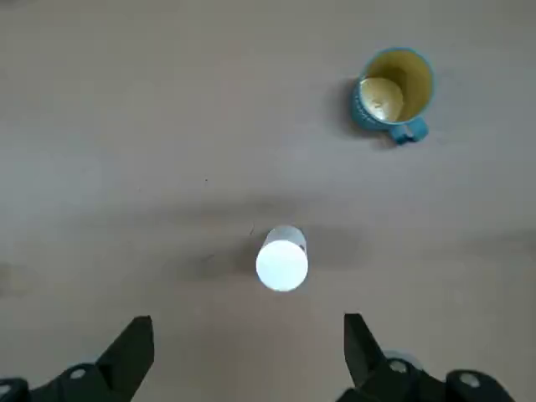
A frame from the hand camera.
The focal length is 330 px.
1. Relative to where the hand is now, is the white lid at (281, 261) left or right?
Looks like right.
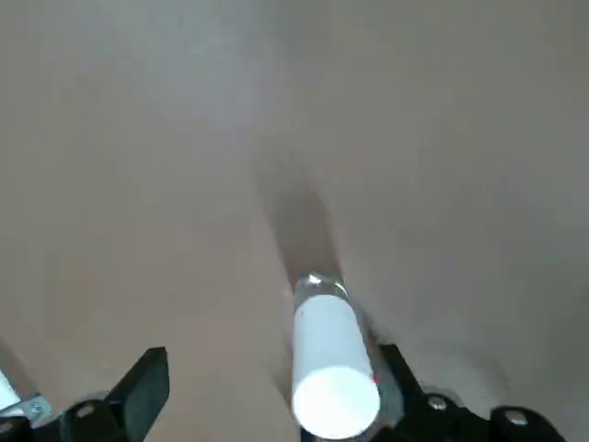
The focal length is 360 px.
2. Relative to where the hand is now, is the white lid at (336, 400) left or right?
Looks like right.
